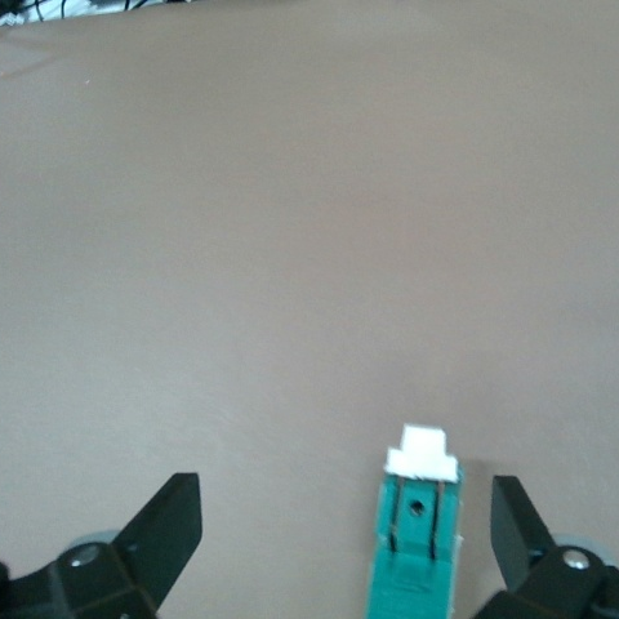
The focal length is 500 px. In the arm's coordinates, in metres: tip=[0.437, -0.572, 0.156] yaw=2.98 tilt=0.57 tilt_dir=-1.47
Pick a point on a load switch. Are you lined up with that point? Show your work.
Load switch: pixel (414, 544)
Spot straight below the gripper: (395, 525)
Gap right in the picture: about 0.010 m
Gap up in the picture: about -0.010 m
Picture right, in the arm's axes = (cos(yaw), sin(yaw)) = (cos(2.98), sin(2.98)) = (-0.987, 0.161)
Picture up, in the arm's axes = (-sin(yaw), cos(yaw)) = (-0.161, -0.987)
Move = gap right * picture right + gap up * picture up = 0.010 * (-0.987, 0.161) + (-0.010) * (-0.161, -0.987) = (-0.008, 0.011) m
Target = tip + move = (0.437, -0.572) + (-0.008, 0.011) = (0.429, -0.561) m
Length of the move = sqrt((-0.008)^2 + 0.011^2) = 0.014 m
Lined up (within 0.02 m)? 0.014 < 0.02, so yes
